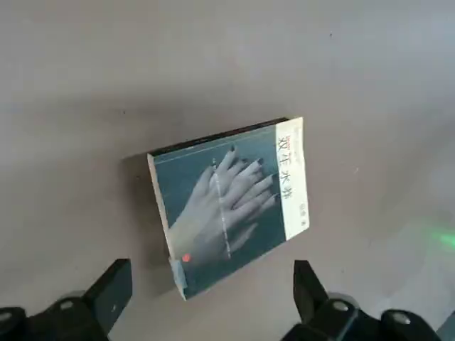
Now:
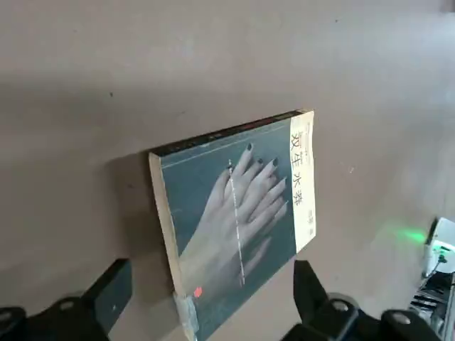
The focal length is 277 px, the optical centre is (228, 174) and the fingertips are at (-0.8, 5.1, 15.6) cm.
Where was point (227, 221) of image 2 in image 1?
[212, 206]
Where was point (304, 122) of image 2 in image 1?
[292, 127]
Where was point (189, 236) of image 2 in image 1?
[177, 215]
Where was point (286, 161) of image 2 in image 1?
[273, 161]
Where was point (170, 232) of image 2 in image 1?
[163, 211]
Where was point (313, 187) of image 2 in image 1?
[305, 184]
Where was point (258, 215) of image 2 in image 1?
[243, 204]
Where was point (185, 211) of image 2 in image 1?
[175, 196]
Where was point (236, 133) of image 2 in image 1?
[220, 138]
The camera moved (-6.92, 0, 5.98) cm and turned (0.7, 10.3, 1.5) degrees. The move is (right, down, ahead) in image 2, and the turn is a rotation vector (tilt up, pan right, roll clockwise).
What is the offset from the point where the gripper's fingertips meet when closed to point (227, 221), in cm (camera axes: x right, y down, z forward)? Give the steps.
Same point in image 1: (212, 206)
Lens distortion: small
Corrected for the turn = (212, 206) rotated by (-0.7, -10.3, -1.5) degrees = (162, 211)
Disparity in x = 162 - 227 = -65 px
Pixels from centre = 162 - 228 = -66 px
Depth = (focal length * move right - pixels from centre * move ahead) / disparity = (277 * (-6.92) - (-66) * 5.98) / (-65) = (-1916.84 - (-394.68)) / (-65) = -1522.16 / (-65) = 23.4 cm
Right of the camera = (x - centre x) * depth / focal length = (227 - 228) * 23.4 / 277 = -0.1 cm
Down from the camera = (y - centre y) * depth / focal length = (221 - 174) * 23.4 / 277 = 4.0 cm
Offset = (right, down, depth) - fingertips = (-0.1, 4.0, 23.4) - (-0.8, 5.1, 15.6) = (0.7, -1.1, 7.8) cm
Between the fingers? no
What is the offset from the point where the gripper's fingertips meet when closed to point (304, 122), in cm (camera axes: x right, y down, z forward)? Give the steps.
Same point in image 1: (292, 127)
Lens distortion: small
Corrected for the turn = (292, 127) rotated by (-0.7, -10.3, -1.5) degrees = (240, 131)
Disparity in x = 240 - 304 = -64 px
Pixels from centre = 240 - 228 = 12 px
Depth = (focal length * move right - pixels from centre * move ahead) / disparity = (277 * (-6.92) - 12 * 5.98) / (-64) = (-1916.84 - 71.76) / (-64) = -1988.6 / (-64) = 31.1 cm
Right of the camera = (x - centre x) * depth / focal length = (304 - 228) * 31.1 / 277 = 8.5 cm
Down from the camera = (y - centre y) * depth / focal length = (122 - 174) * 31.1 / 277 = -5.8 cm
Offset = (right, down, depth) - fingertips = (8.5, -5.8, 31.1) - (-0.8, 5.1, 15.6) = (9.3, -10.9, 15.5) cm
Between the fingers? no
